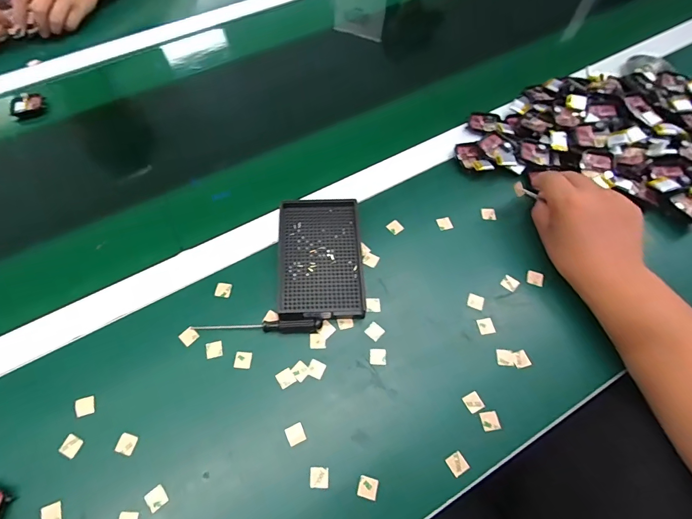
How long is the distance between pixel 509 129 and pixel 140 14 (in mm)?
736

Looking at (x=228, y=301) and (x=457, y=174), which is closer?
(x=228, y=301)

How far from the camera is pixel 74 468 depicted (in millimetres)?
306

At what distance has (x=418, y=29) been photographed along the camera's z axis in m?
1.23

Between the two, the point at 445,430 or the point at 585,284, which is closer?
the point at 445,430

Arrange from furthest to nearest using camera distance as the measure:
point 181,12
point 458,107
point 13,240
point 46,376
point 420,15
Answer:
point 420,15, point 13,240, point 181,12, point 458,107, point 46,376

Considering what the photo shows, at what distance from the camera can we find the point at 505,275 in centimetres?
41.8

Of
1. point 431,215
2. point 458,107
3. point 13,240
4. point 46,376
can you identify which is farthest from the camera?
point 13,240

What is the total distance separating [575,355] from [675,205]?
233 millimetres

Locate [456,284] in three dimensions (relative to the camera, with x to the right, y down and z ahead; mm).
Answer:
(120, 28, 412)

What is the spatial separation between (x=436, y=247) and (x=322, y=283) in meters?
0.14

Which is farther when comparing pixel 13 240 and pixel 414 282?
pixel 13 240

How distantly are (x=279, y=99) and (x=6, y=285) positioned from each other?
91.7 centimetres

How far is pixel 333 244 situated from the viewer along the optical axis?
409mm

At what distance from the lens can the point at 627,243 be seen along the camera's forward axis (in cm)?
36.8

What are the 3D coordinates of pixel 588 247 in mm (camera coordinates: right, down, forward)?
(236, -12, 378)

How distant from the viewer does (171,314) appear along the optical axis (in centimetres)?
37.4

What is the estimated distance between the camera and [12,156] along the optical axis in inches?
32.81

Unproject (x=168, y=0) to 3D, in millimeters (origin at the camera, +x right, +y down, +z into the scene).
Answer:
(-376, -547, 759)

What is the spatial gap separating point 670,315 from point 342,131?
46.9 centimetres

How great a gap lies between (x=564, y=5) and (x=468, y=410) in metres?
1.47

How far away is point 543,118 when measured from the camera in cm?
50.7

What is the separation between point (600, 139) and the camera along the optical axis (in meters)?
0.46
